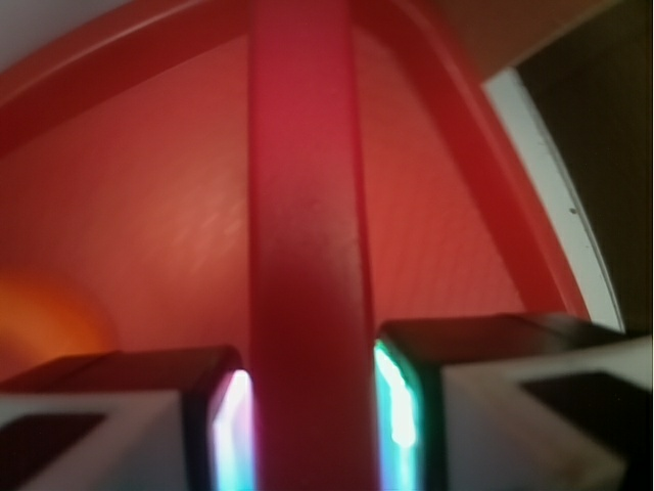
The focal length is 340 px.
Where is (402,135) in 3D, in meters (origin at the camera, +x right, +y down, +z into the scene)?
(0.036, -0.045, 0.131)

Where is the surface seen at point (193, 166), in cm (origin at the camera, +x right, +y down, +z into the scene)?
(-4.0, -2.9, 11.5)

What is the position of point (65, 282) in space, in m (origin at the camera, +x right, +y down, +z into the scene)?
(-0.081, 0.011, 0.107)

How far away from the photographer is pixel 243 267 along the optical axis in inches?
4.71

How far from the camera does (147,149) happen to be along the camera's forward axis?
11.2cm

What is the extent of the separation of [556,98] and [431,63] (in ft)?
0.281

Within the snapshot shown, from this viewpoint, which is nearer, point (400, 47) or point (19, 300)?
point (19, 300)

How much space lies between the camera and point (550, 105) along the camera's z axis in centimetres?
15.8

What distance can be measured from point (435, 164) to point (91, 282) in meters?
0.135

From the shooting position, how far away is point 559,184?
0.157 m

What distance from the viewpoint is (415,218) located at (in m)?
0.134

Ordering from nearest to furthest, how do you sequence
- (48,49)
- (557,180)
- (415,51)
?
1. (48,49)
2. (415,51)
3. (557,180)

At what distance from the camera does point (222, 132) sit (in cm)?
11.7

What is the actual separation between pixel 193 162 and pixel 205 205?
15 millimetres

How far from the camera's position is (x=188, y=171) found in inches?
4.53

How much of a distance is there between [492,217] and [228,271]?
108 mm

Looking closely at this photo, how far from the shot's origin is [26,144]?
104mm

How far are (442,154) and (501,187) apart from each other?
0.086 feet

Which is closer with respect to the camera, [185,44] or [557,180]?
[185,44]

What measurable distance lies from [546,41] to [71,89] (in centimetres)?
15.3

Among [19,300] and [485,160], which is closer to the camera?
[19,300]

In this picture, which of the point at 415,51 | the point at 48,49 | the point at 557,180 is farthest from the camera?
the point at 557,180

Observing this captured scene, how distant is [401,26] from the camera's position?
0.403ft
